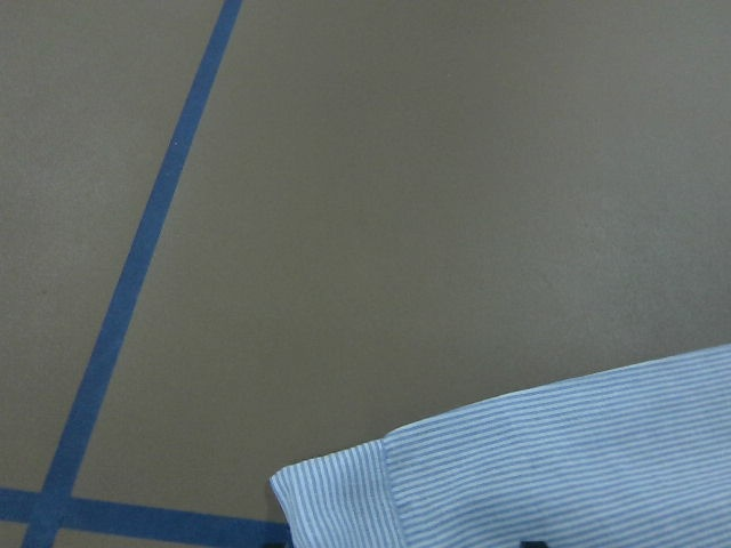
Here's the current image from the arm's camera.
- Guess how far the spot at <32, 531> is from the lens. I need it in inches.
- I'd estimate 6.9 inches.
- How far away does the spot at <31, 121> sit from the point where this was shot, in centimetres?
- It's roughly 25.3 centimetres from the lens.
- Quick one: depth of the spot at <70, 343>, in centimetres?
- I'd estimate 20.6 centimetres.
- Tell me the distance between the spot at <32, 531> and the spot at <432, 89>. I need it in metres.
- Roughly 0.268 metres in a straight line.
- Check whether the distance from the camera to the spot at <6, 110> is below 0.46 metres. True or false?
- true
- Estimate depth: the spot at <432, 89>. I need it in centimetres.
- I'd estimate 29.6 centimetres.
